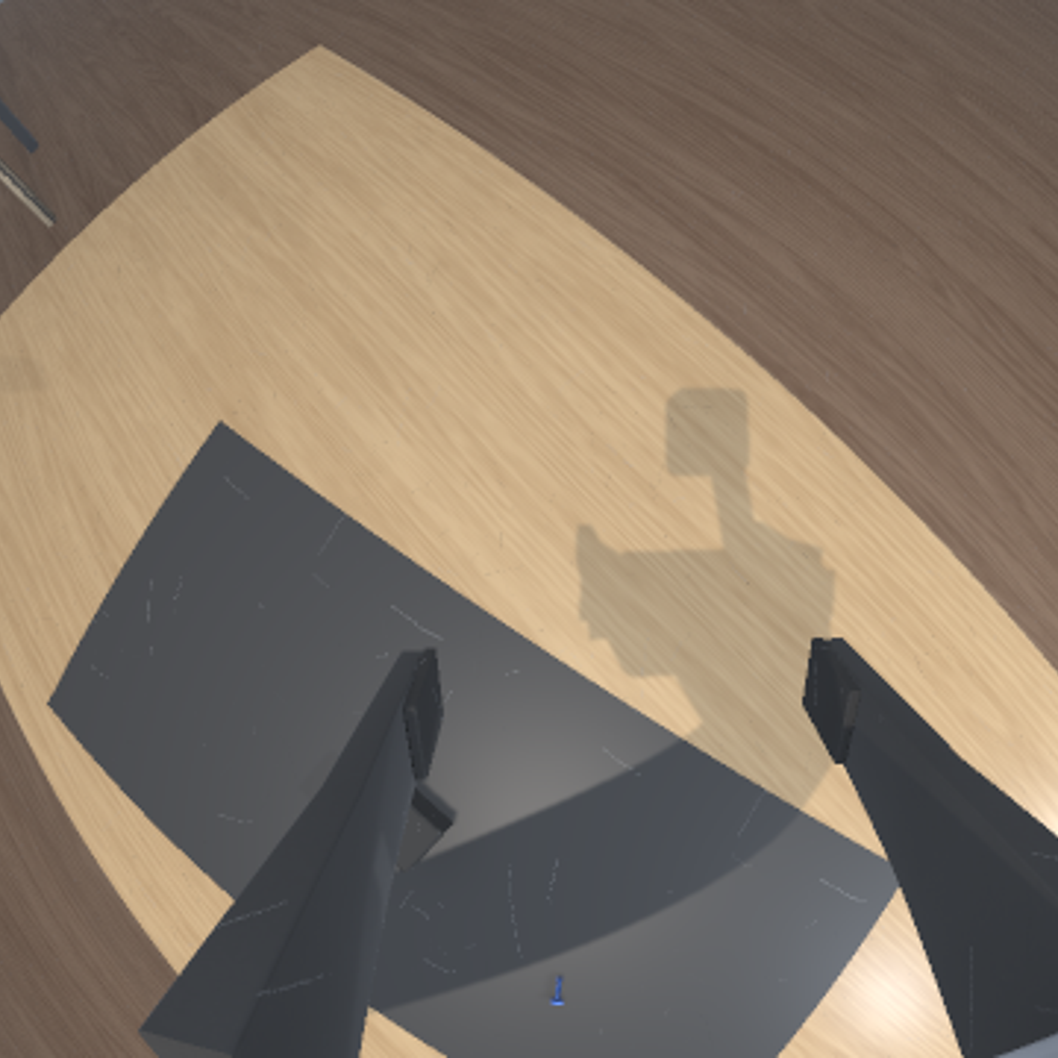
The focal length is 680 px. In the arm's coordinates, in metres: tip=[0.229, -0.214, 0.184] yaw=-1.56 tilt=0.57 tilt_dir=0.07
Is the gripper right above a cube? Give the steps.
Cube: at (421, 830)
Where the gripper would land: (609, 689)
Error right in the image ≈ -0.103 m
Error up in the image ≈ -0.076 m
Image right, in the arm's axes = (cos(yaw), sin(yaw)) = (cos(-1.56), sin(-1.56)) = (0.011, -1.000)
Image up, in the arm's axes = (-sin(yaw), cos(yaw)) = (1.000, 0.011)
Move = error right · image right + error up · image up = -0.103 · (0.011, -1.000) + (-0.076) · (1.000, 0.011) = (-0.077, 0.102) m
New position = tip + move = (0.229, -0.214) + (-0.077, 0.102) = (0.152, -0.112) m
Length of the move = √((-0.077)² + 0.102²) = 0.128 m
Lined up (within 0.02 m)? 0.128 ≥ 0.02, so no
